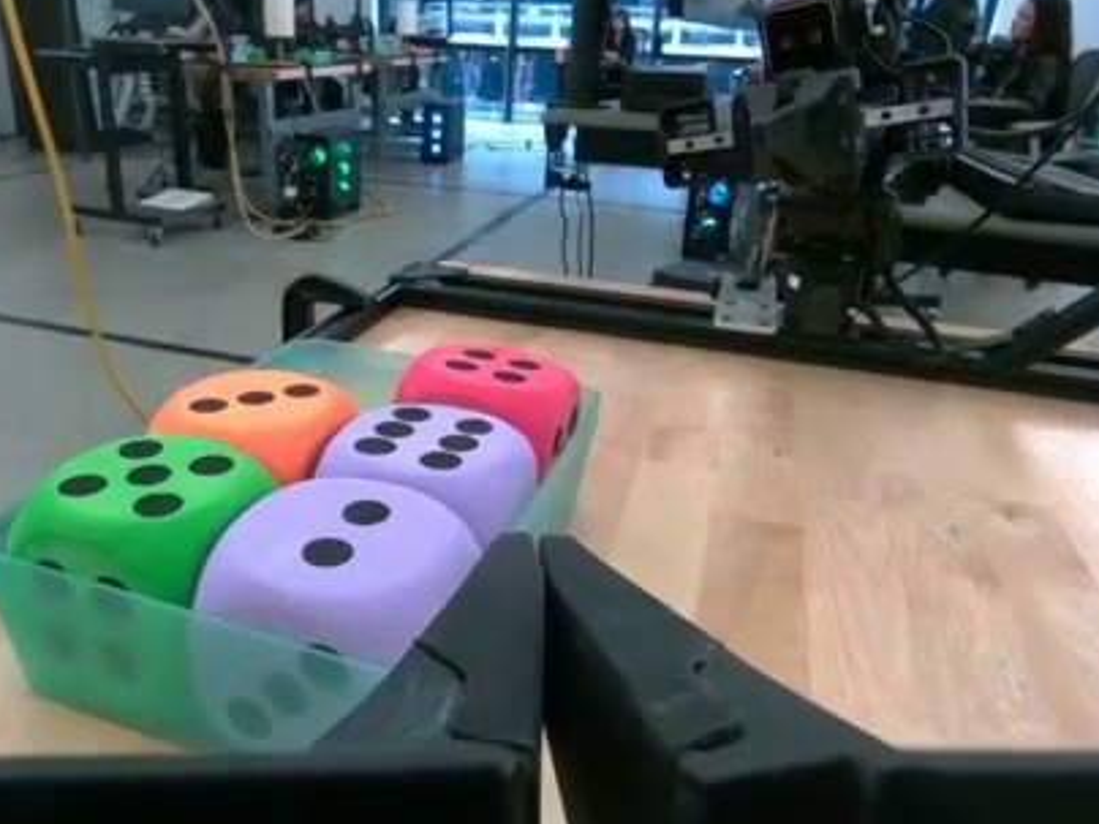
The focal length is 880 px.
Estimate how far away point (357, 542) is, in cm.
29.1
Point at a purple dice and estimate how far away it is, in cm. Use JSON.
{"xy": [431, 447], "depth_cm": 35.7}
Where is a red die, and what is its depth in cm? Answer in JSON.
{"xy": [496, 379], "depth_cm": 42.1}
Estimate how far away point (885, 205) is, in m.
0.663
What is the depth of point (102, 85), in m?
4.170
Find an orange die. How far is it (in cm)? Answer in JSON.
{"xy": [267, 412], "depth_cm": 38.5}
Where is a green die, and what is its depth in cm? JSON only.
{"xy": [129, 512], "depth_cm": 30.1}
